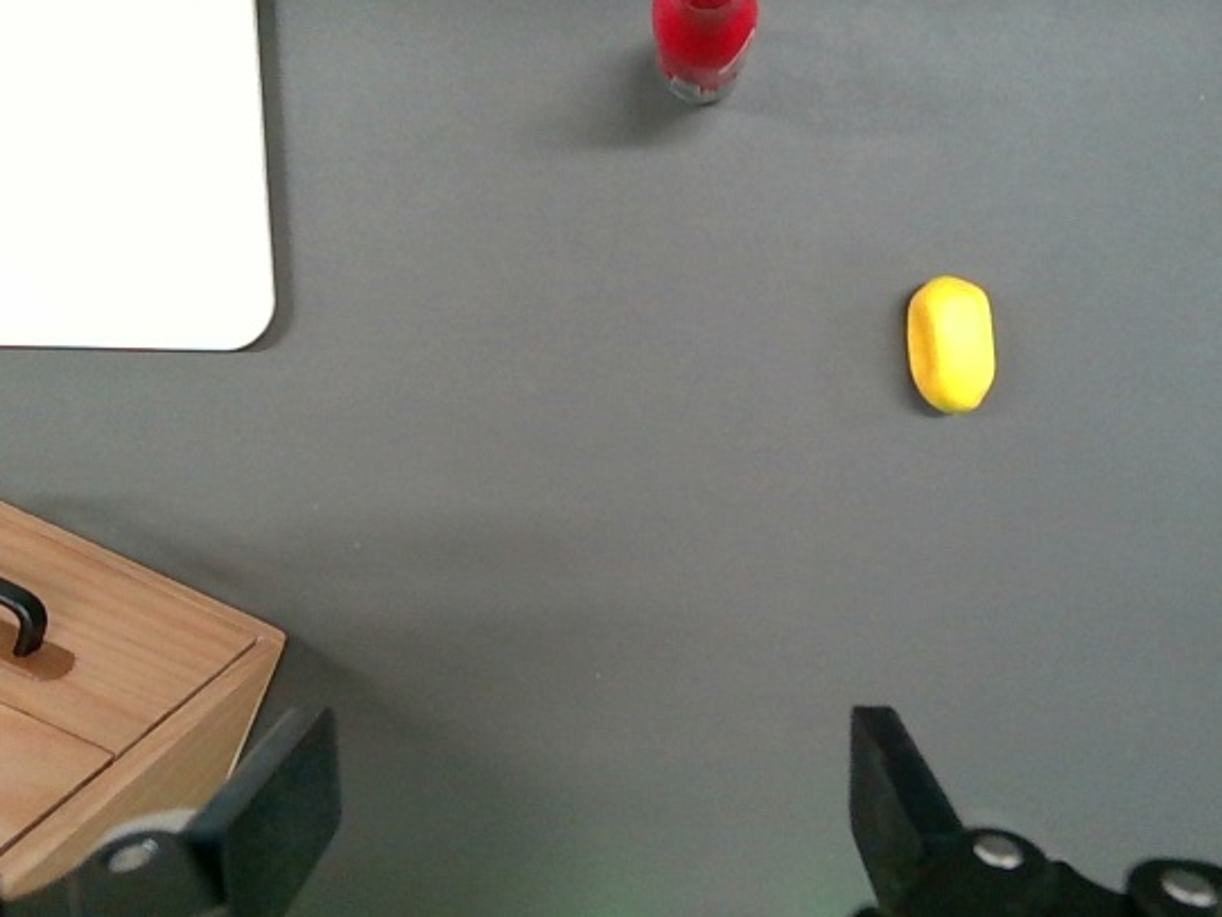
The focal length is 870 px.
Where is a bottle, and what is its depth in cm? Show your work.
Location: (705, 5)
Endpoints: (653, 15), (757, 15)
Span in pixels = 757 − 653 = 104 px
Physical span ≈ 4.9 cm
Distance from the camera = focal length × physical span ÷ span in pixels = 870 × 4.9 ÷ 104 = 41.0 cm
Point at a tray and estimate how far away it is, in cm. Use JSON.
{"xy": [89, 154], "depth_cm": 54.3}
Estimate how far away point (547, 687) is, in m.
0.611
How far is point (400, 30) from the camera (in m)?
0.525
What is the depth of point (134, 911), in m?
0.086
